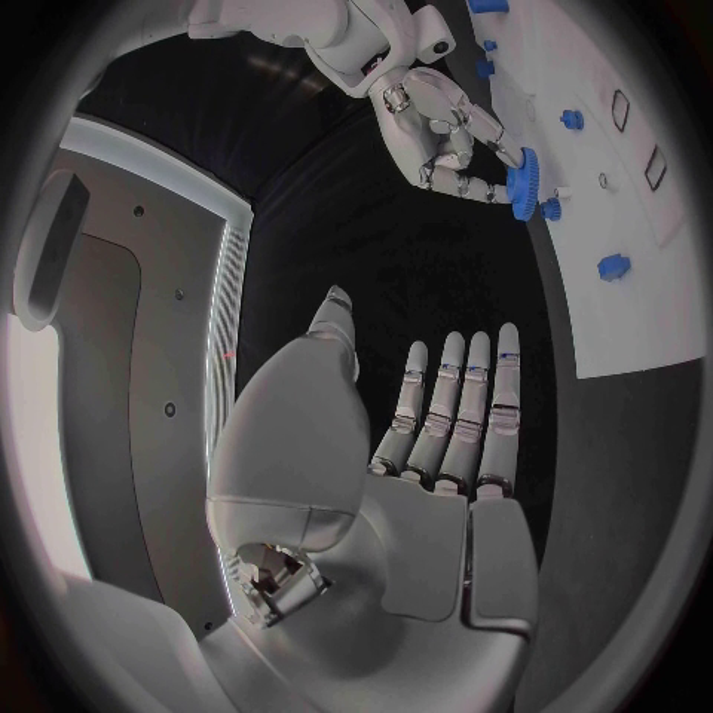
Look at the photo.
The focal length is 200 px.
closer: the point at <241, 326> or the point at <379, 311> - the point at <379, 311>
closer: the point at <381, 391> or the point at <318, 138> - the point at <381, 391>
closer: the point at <446, 232> or the point at <210, 375> - the point at <446, 232>
the point at <262, 192> z distance from camera - 1381 millimeters
